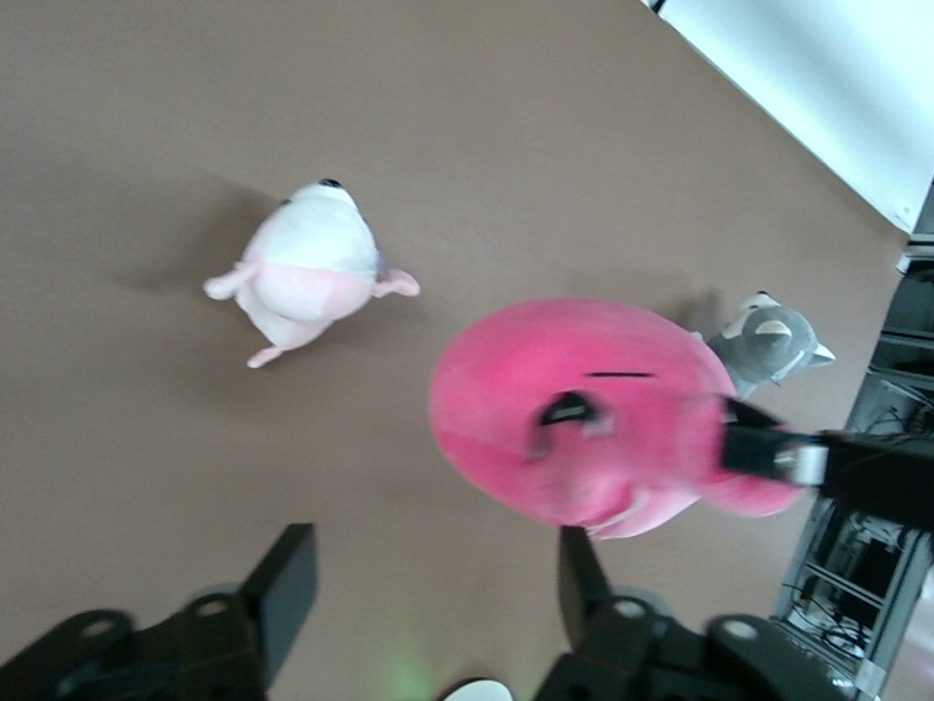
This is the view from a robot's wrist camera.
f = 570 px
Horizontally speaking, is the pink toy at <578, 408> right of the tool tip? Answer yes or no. yes
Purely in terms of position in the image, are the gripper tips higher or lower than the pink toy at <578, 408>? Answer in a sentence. In the image, the gripper tips appear lower than the pink toy at <578, 408>.
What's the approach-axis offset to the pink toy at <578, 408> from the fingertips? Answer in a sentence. The pink toy at <578, 408> is 216 mm ahead.
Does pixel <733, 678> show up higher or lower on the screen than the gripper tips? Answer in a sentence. In the picture, pixel <733, 678> appears lower than the gripper tips.
